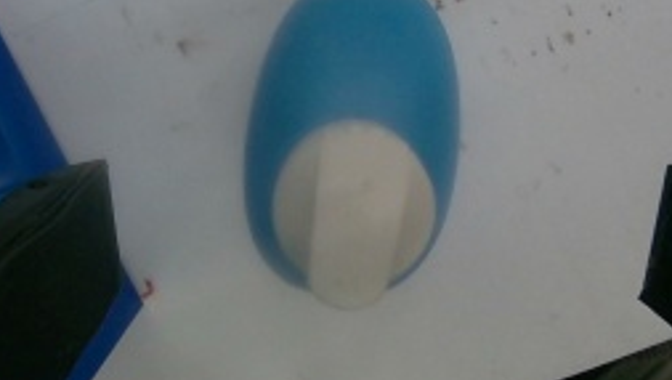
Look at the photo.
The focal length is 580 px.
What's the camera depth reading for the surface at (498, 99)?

I'd estimate 29.7 cm.

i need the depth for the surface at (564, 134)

30.3 cm from the camera.

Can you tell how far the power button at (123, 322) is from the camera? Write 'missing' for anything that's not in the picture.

missing

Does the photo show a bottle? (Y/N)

Y.

